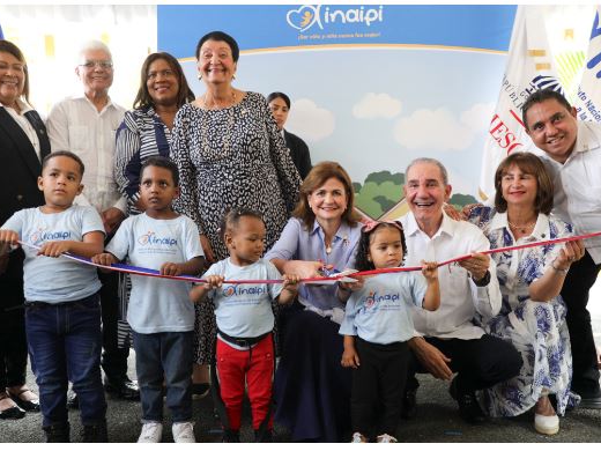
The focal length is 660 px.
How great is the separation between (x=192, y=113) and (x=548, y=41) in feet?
7.98

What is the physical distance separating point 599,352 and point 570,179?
1561 millimetres

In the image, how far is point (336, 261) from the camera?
248cm

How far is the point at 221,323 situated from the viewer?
7.53 feet

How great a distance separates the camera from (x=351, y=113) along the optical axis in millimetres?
4128

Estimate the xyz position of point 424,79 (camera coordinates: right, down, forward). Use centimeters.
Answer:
(77, -91, 411)

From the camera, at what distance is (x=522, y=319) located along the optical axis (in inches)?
101

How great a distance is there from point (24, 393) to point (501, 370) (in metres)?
1.97

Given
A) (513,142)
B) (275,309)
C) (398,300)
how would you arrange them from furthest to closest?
(513,142) > (275,309) > (398,300)

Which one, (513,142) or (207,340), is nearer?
(207,340)

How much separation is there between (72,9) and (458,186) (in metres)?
2.92

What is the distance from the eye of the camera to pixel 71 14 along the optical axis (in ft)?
15.2

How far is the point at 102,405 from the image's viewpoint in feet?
7.65

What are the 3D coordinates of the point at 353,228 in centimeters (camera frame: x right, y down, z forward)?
(20, 1, 252)

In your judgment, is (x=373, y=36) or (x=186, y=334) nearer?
(x=186, y=334)

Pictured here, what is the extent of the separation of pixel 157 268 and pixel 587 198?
5.37 feet

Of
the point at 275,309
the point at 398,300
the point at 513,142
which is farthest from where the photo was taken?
the point at 513,142

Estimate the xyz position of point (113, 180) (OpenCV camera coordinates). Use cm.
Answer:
(-82, -20, 292)

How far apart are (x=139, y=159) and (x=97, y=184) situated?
236 mm

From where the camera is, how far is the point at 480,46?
160 inches

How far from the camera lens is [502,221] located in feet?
8.60

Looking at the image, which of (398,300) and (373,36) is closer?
(398,300)

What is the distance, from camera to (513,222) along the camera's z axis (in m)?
2.61
